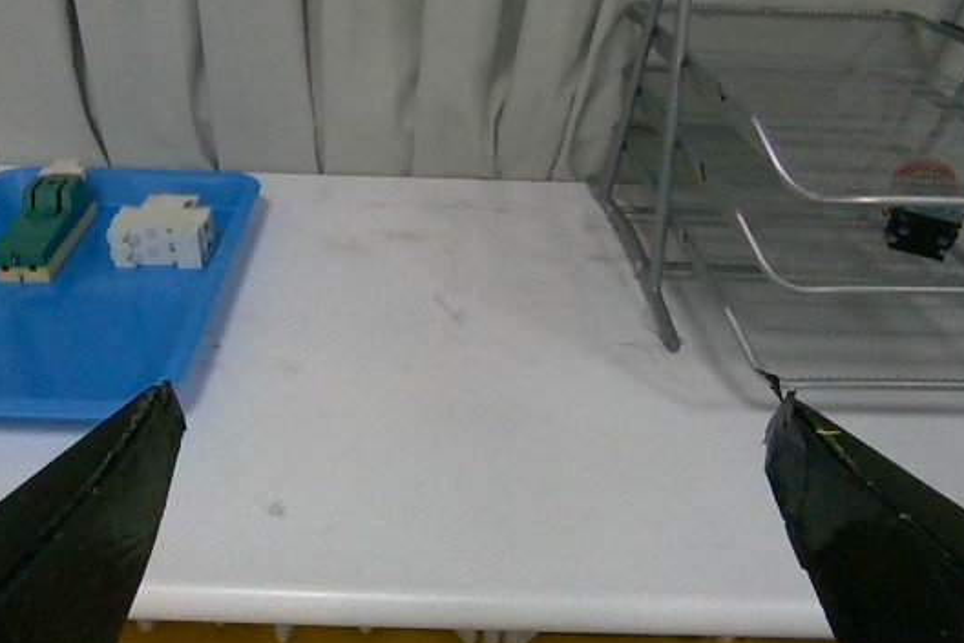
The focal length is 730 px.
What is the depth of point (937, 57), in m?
0.64
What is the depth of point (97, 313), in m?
0.56
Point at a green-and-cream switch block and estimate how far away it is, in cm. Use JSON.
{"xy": [44, 227], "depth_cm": 60.8}
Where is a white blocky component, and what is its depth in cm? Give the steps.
Location: (159, 234)
Endpoints: (108, 229), (214, 232)
Span in the image = √((214 − 108)² + (232 − 229)²) = 106 px
Physical span ≈ 8.5 cm
Distance from the camera = focal length × physical span / span in the image = 730 × 8.5 / 106 = 58.5 cm
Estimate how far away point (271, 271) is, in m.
0.61
